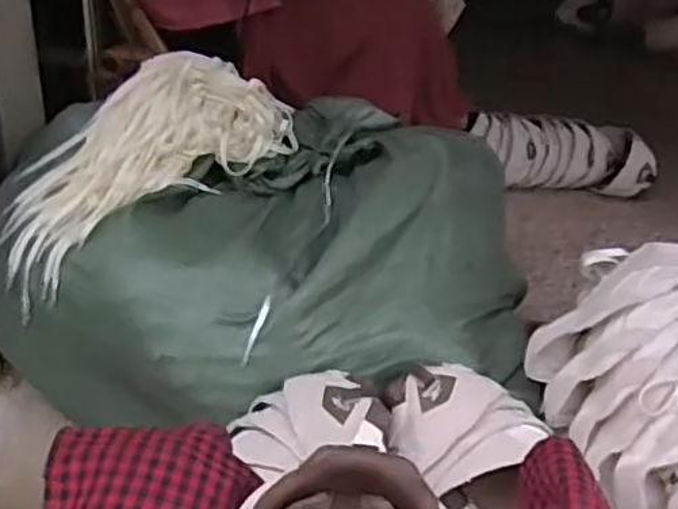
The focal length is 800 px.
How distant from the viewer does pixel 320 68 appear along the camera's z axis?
137.8 centimetres

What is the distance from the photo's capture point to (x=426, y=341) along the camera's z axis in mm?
890

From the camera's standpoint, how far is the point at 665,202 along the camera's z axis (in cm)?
163.5

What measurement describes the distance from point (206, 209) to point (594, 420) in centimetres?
48.6

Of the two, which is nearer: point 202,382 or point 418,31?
point 202,382

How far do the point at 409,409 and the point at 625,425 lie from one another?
20.8cm

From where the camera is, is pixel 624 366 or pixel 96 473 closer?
pixel 96 473

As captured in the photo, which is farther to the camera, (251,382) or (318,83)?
(318,83)

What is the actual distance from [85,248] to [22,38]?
2.089 feet

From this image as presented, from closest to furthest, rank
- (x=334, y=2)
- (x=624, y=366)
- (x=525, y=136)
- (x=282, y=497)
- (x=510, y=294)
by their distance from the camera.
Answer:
1. (x=282, y=497)
2. (x=624, y=366)
3. (x=510, y=294)
4. (x=334, y=2)
5. (x=525, y=136)

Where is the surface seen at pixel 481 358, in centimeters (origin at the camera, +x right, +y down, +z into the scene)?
(16.0, 11.7, 90.6)

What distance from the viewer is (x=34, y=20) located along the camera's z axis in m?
1.370

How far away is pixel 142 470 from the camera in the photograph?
451 mm

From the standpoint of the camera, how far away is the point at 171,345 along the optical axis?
830 millimetres

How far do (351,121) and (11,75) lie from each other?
58.9cm

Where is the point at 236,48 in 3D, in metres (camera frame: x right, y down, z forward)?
(-0.183, -0.368, 1.421)

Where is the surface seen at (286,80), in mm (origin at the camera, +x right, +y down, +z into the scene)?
(-92, -301, 1383)

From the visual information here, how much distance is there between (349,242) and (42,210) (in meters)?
0.366

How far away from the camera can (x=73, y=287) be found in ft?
2.866

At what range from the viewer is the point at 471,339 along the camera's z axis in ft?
3.000

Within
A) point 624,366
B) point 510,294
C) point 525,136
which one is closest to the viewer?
point 624,366

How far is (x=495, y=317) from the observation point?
97.3 cm

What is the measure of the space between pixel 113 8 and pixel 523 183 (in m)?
0.846
